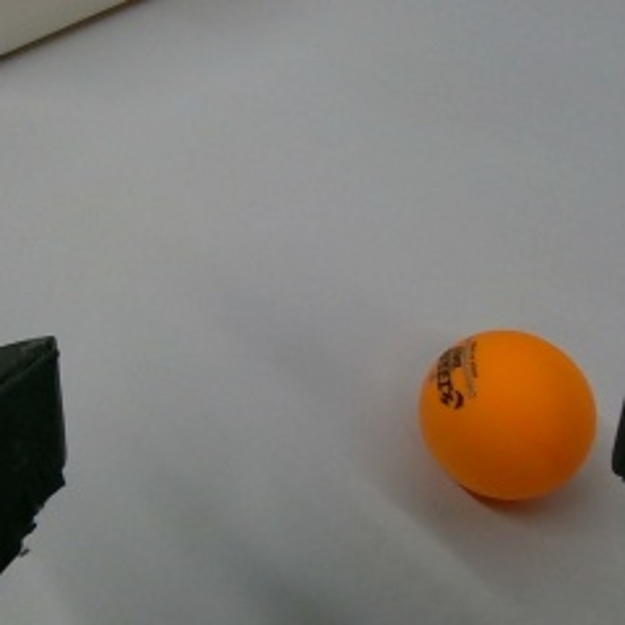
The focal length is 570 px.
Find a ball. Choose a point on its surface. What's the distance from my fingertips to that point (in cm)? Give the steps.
Where the fingertips would meet: at (325, 345), depth: about 11.2 cm
Ball: at (509, 415), depth: about 12.0 cm
Ahead = object depth - fingertip depth = 12.0 - 11.2 = 0.8 cm
Right of the fingertips: about 4.0 cm
Down from the fingertips: about 1.5 cm
Distance = sqrt(ahead^2 + right^2 + down^2) = sqrt(0.8^2 + 4.0^2 + 1.5^2) = 4.3 cm
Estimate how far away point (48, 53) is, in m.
0.307
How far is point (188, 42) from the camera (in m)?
0.305
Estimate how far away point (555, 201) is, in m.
0.209
